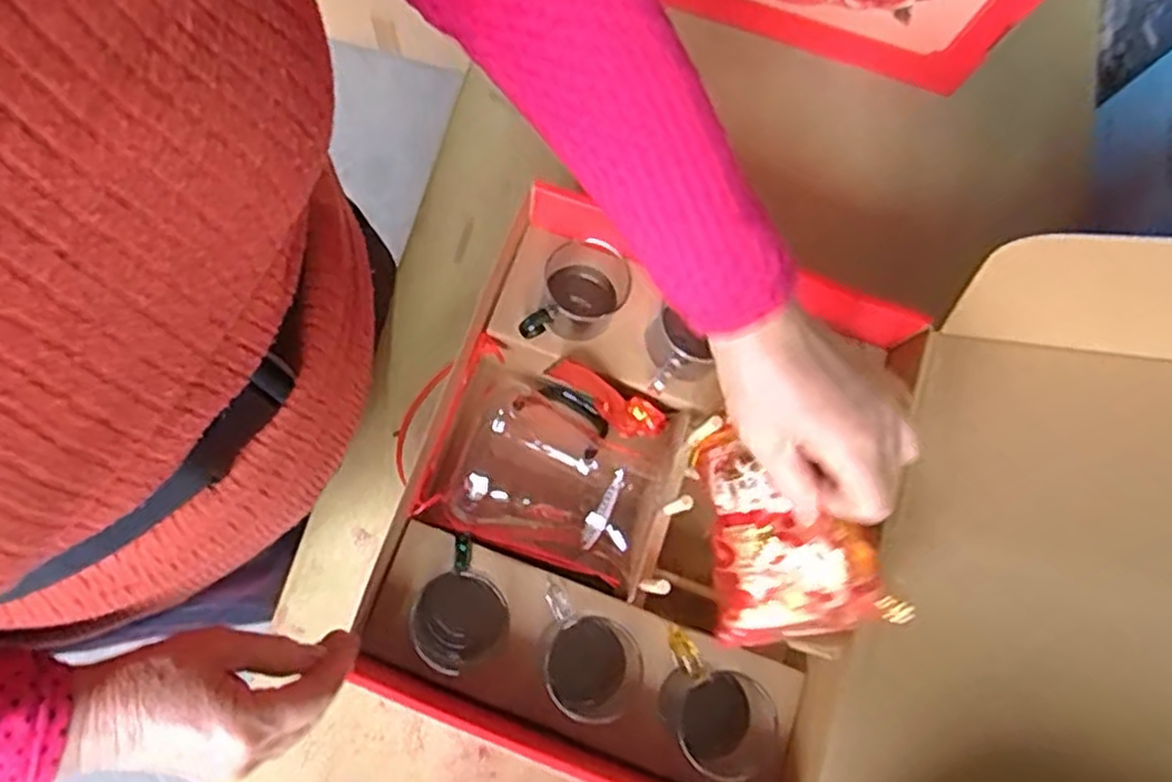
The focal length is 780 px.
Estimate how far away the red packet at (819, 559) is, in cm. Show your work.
Edges: (727, 422), (762, 646)
Actual span ≈ 13.2 cm
Span in the image = √((762 - 727)² + (646 - 422)²) = 227 px
Distance from the camera = focal length × actual span / span in the image = 780 × 13.2 / 227 = 45.4 cm
